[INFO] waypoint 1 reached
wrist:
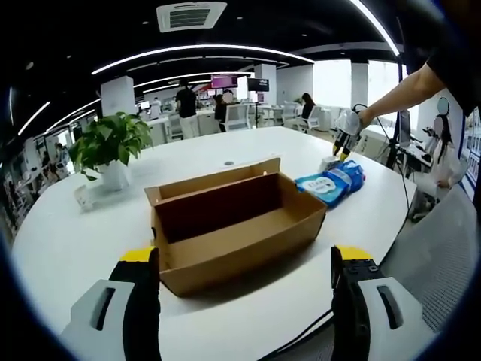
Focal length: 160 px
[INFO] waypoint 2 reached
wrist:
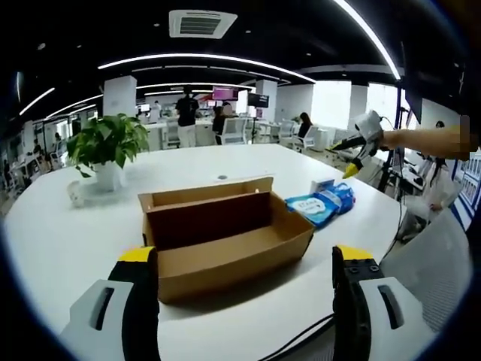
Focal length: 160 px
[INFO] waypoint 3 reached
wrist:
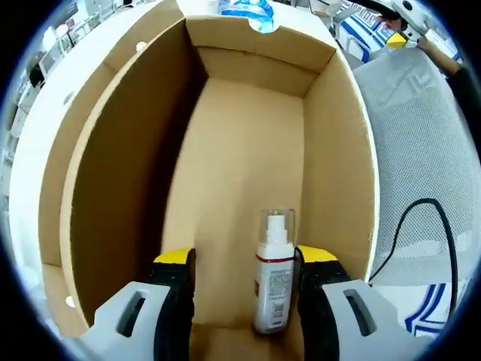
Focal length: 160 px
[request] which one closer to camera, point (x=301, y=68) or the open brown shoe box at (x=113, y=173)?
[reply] The open brown shoe box at (x=113, y=173) sits closer.
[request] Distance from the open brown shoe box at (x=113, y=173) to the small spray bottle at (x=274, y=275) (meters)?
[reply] About 0.122 meters, straight-line.
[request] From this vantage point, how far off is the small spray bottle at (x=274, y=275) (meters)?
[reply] Its depth is about 0.090 meters.
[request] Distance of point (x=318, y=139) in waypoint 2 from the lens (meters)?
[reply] Roughly 4.499 meters from the viewpoint.
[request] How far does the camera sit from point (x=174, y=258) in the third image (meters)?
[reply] The camera is 0.087 meters from point (x=174, y=258) in the third image.
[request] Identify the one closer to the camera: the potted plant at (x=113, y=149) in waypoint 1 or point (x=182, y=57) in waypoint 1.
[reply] It looks like the potted plant at (x=113, y=149) in waypoint 1 is nearer.
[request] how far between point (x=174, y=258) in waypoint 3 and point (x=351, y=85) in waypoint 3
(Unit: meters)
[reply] Roughly 0.176 meters.
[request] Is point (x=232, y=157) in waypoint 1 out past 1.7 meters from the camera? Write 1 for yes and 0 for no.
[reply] 0
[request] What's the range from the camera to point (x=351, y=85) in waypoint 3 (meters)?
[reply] The camera is 0.085 meters from point (x=351, y=85) in waypoint 3.
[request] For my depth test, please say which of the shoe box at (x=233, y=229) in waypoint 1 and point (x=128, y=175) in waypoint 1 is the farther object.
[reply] I think point (x=128, y=175) in waypoint 1.
